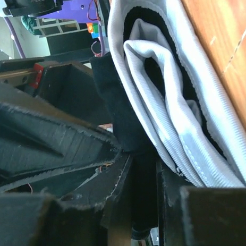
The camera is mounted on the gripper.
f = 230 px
left or right of the jaws: the ribbed white-grey waistband at column 182, row 122

It's right for the ribbed white-grey waistband at column 182, row 122.

